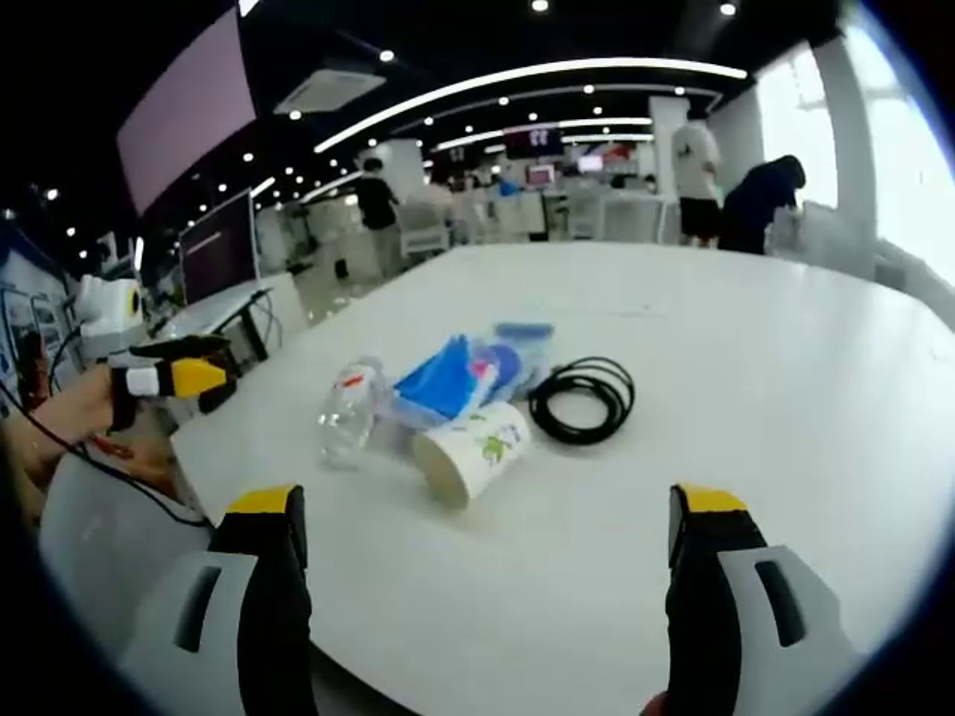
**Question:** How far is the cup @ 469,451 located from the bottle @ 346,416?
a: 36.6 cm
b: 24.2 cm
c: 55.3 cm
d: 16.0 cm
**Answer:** d

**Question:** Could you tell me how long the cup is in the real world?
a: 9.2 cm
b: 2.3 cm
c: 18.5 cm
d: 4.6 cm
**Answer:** a

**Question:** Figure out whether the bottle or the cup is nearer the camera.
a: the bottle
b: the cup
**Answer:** b

